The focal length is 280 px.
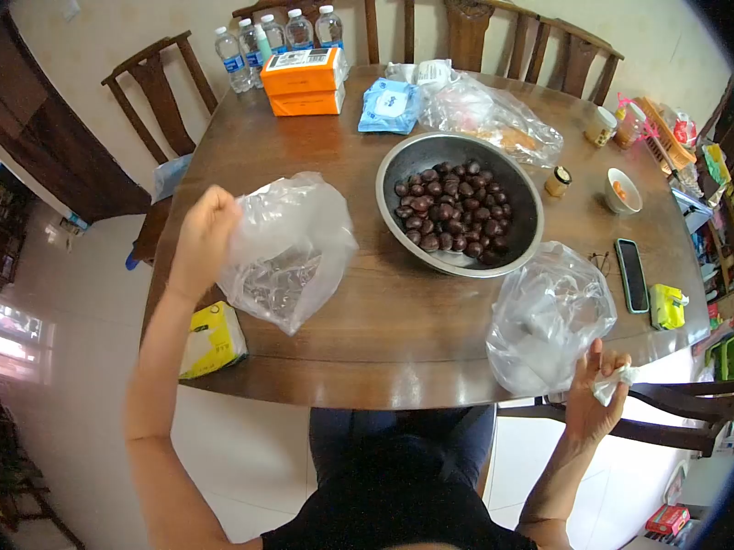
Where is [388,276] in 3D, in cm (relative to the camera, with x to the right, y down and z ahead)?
(3.4, 0.3, 43.6)

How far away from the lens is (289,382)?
38.4 centimetres

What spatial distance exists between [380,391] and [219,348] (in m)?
0.23

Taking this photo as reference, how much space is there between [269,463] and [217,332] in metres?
0.90

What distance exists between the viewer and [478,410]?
512mm

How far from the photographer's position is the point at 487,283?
1.432ft

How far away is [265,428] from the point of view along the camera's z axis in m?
0.90

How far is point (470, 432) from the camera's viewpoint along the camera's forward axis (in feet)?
1.61

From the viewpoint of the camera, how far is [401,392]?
14.76 inches

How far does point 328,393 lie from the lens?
0.38 metres

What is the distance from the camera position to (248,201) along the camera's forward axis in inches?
10.10

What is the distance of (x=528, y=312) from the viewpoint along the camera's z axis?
35.6 cm

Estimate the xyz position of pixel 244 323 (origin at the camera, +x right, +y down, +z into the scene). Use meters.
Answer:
(-0.191, 0.078, 0.407)

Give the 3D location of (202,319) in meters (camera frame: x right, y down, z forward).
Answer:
(-0.242, 0.067, 0.361)
